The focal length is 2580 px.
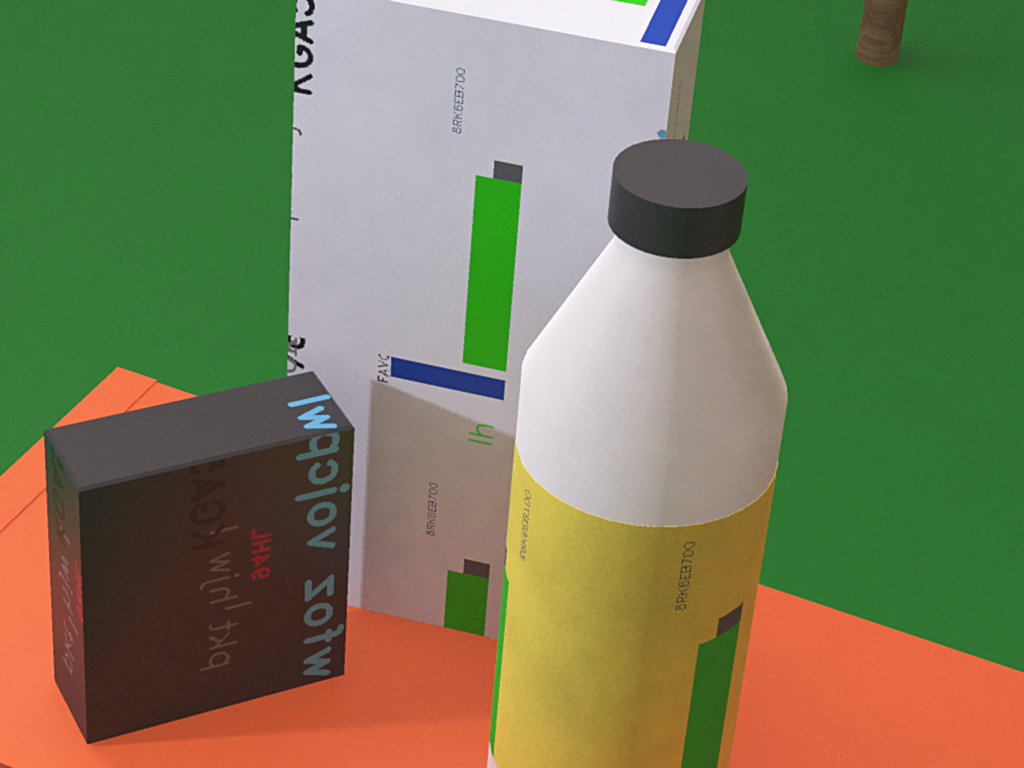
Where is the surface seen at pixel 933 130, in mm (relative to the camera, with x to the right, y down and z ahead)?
(265, -160, 1626)

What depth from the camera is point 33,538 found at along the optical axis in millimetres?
743

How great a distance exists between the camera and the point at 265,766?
0.67 meters

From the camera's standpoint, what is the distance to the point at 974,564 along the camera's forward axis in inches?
49.95

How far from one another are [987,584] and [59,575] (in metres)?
0.69

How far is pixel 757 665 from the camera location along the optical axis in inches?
28.34

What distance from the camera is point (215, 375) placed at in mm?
1355

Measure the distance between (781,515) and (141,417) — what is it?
680mm

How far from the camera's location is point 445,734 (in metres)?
0.69

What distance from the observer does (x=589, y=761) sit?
0.63 metres

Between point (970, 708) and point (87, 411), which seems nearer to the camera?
point (970, 708)

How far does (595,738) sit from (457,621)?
0.10 m

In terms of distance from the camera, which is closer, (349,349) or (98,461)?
(98,461)

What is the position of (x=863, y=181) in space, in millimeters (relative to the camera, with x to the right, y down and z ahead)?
(213, -123, 1568)

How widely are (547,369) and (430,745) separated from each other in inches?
5.52

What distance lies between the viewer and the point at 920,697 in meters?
0.71

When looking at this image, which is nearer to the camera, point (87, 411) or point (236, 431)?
point (236, 431)
